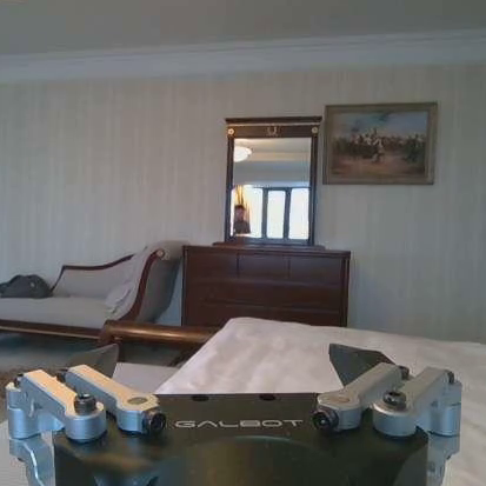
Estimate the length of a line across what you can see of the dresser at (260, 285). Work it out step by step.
Physical size ≈ 109.7 cm
Endpoints: (184, 285), (347, 285)
Size in the image = 347 − 184 = 163 px
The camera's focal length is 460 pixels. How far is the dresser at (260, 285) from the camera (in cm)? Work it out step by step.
Depth = focal length × physical size / size in the image = 460 × 109.7 / 163 = 309.6 cm
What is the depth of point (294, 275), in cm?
308.0
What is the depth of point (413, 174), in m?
3.322
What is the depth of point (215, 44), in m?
3.561
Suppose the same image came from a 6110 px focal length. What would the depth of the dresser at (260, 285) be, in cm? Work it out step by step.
Depth = focal length × physical size / size in the image = 6110 × 109.7 / 163 = 4112.1 cm
